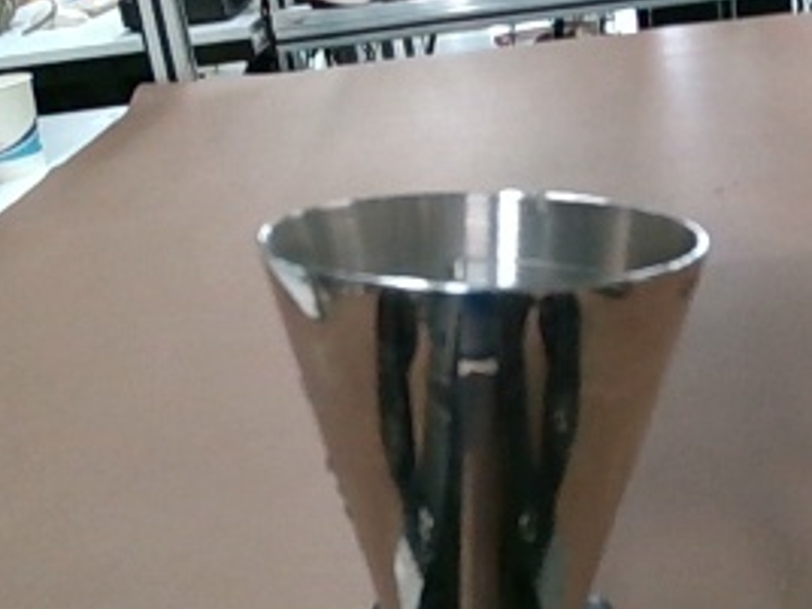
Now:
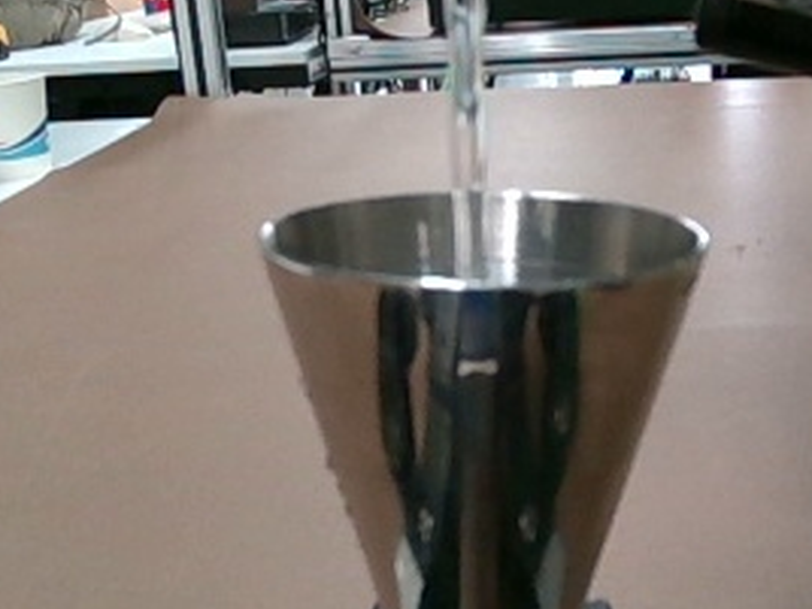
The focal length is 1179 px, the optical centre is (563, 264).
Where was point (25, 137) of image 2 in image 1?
[19, 138]
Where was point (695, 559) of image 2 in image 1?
[739, 455]
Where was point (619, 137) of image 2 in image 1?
[574, 97]
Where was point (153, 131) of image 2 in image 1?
[133, 121]
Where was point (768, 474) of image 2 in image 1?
[783, 383]
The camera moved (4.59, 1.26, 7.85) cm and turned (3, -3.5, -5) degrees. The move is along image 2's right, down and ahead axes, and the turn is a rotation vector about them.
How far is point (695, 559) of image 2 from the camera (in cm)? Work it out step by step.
Same point in image 1: (739, 455)
Lens distortion: small
With the camera's turn undone = (739, 455) rotated by (-3, 3.5, 5) degrees = (795, 539)
Shift in x = 795 - 695 = 100 px
Pixels from centre = 795 - 563 = 232 px
Depth = (focal length · move right - pixels from centre · move ahead) / shift = (1179 · 4.59 - 232 · 7.85) / 100 = (5411.61 - 1821.2) / 100 = 3590.41 / 100 = 35.9 cm
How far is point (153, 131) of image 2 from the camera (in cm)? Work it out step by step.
Same point in image 1: (133, 121)
Lens distortion: small
With the camera's turn undone = (133, 121) rotated by (-3, 3.5, 5) degrees = (226, 153)
Shift in x = 226 - 153 = 73 px
Pixels from centre = 226 - 563 = -337 px
Depth = (focal length · move right - pixels from centre · move ahead) / shift = (1179 · 4.59 - (-337) · 7.85) / 73 = (5411.61 - (-2645.45)) / 73 = 8057.06 / 73 = 110.4 cm
